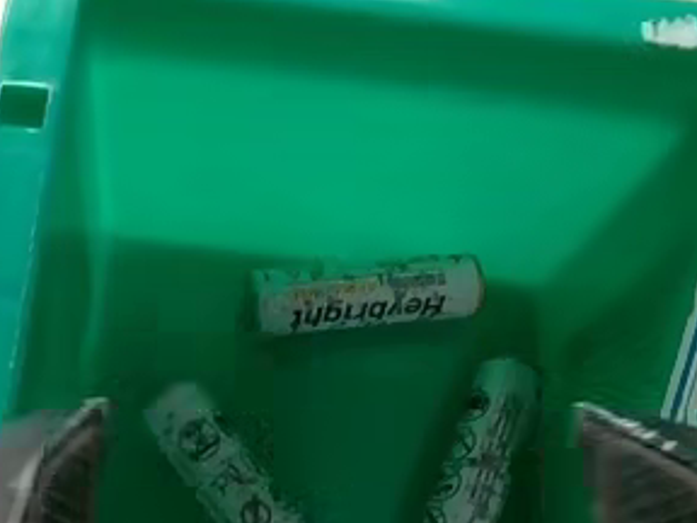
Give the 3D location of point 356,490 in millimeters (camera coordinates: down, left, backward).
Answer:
(51, -2, -211)

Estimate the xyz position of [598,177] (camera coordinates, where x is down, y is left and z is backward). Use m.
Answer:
(-0.016, -0.048, -0.201)

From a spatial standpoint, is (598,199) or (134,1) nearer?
(134,1)

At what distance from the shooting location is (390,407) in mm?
222

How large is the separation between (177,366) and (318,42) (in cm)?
8.2

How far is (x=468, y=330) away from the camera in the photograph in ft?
0.769

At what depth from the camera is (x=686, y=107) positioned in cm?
18.3

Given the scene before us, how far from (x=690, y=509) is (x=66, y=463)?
50 mm

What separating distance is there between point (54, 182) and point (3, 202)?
12mm

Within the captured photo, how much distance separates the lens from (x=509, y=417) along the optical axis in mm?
217

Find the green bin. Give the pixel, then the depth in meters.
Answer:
(146, 59), 0.171 meters

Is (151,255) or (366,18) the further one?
(151,255)

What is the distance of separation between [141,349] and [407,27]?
9.2 cm

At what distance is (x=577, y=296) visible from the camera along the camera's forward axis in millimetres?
225

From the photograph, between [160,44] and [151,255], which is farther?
[151,255]

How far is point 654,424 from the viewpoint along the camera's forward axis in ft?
0.305

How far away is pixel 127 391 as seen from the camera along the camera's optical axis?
207 millimetres

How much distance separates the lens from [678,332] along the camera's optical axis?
18.2cm
